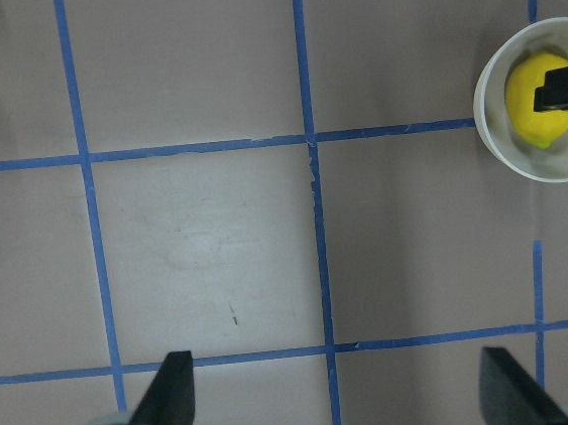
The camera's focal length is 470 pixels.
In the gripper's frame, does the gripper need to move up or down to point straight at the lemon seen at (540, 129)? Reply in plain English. In the gripper's frame, pointing straight at the lemon seen at (540, 129) requires the gripper to move up.
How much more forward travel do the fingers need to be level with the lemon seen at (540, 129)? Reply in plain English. The forward offset of the lemon seen at (540, 129) from the gripper's fingertips along the gripper's pointing direction is 12.3in.
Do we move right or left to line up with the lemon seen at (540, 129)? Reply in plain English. In the photo, the lemon seen at (540, 129) is found to the right of the gripper.
